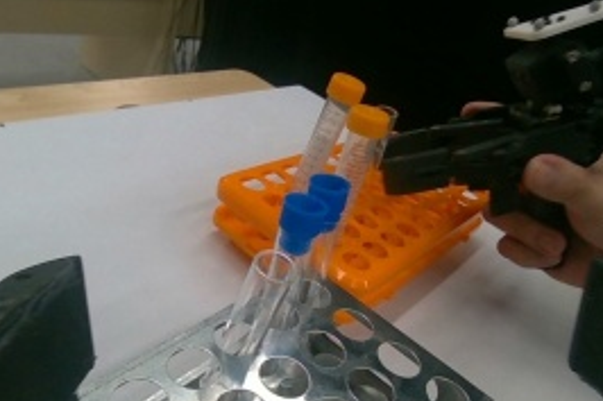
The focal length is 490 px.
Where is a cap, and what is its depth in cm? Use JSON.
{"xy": [304, 207], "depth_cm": 18.0}
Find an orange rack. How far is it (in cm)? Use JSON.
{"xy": [404, 229], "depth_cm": 34.4}
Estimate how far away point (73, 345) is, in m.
0.082
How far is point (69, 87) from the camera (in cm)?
51.6
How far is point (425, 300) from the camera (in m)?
0.364
